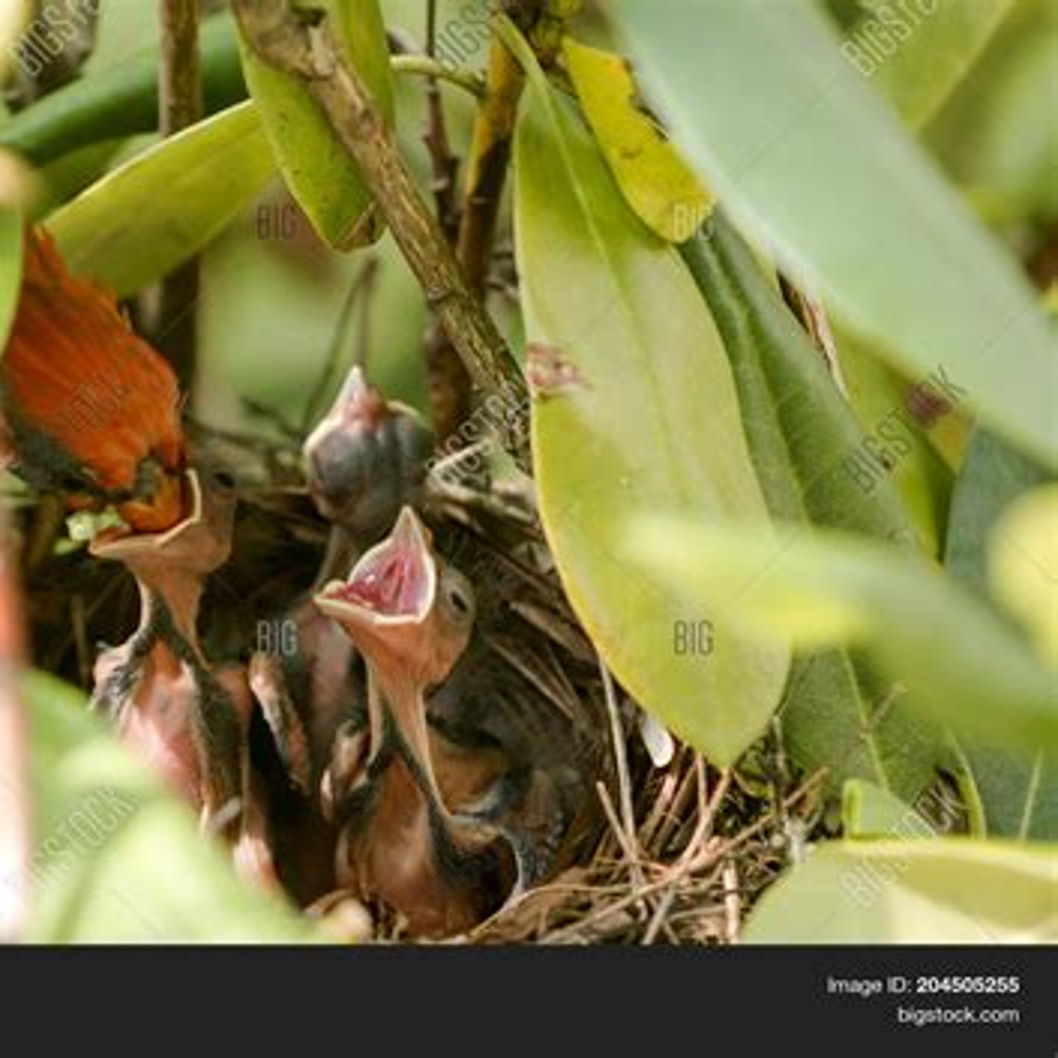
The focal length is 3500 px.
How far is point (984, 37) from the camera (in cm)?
48.9
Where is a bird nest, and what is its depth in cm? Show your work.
Position in the image: (645, 804)
Endpoints: (43, 499), (780, 867)
Span in pixels = sqrt((780 - 43)^2 + (867 - 499)^2) = 824 px
Actual span ≈ 12.0 cm
Depth = focal length * actual span / span in pixels = 3500 * 12.0 / 824 = 51.0 cm
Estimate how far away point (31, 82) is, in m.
0.544
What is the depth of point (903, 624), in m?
0.331
